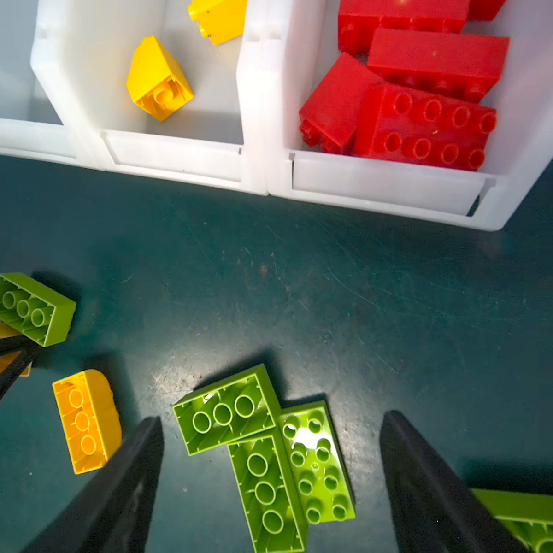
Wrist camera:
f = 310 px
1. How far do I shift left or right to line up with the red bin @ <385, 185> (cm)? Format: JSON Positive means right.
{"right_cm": 7}
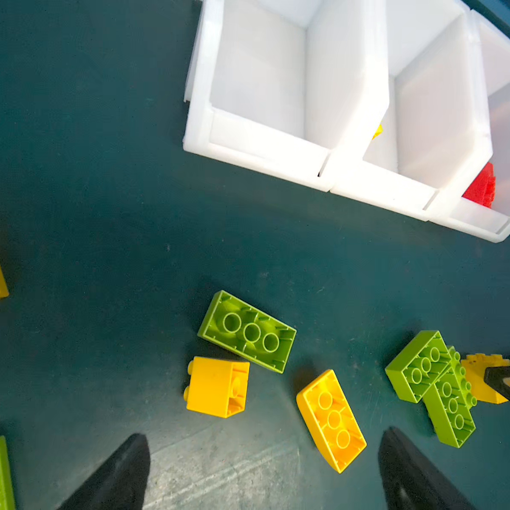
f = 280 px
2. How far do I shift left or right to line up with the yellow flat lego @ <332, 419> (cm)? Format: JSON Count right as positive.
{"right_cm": 6}
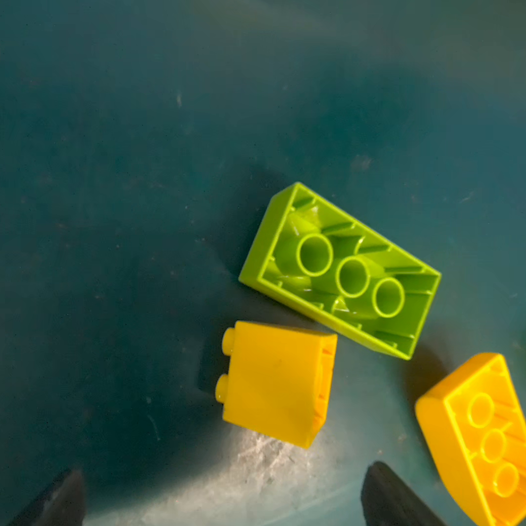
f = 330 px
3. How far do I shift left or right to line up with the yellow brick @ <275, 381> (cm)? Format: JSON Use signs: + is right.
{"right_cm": 2}
